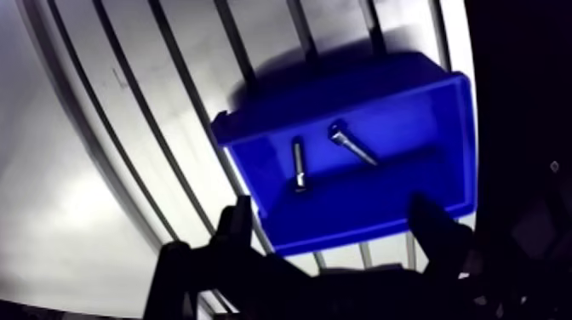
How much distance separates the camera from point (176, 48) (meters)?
~0.244 m
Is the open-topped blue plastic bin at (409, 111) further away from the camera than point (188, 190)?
No
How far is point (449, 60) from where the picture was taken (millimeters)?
~216 mm
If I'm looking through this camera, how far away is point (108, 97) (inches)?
~10.5 in
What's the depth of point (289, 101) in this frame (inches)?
~8.5 in
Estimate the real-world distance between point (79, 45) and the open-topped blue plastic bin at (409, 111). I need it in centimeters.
~28.9 cm
